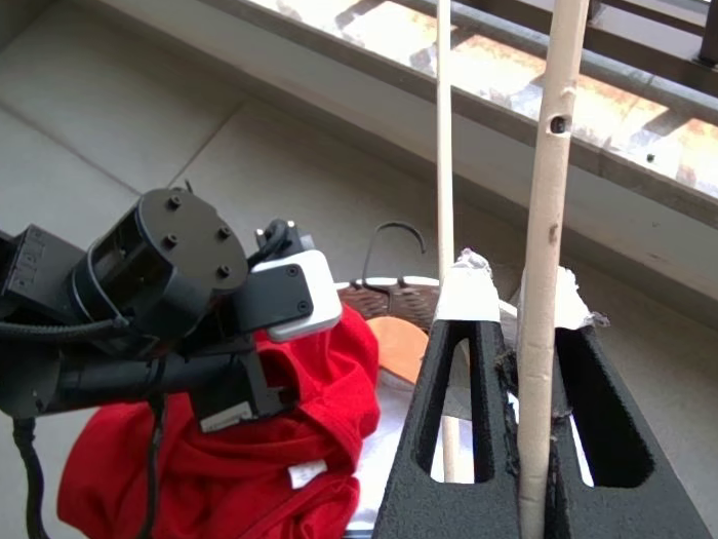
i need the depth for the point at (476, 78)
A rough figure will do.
70 centimetres.

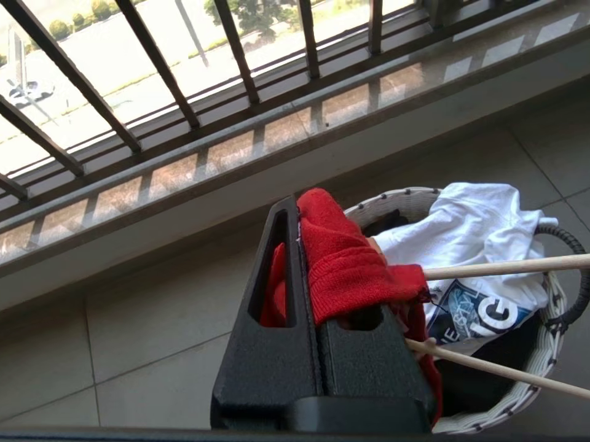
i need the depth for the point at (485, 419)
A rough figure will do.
51 centimetres.

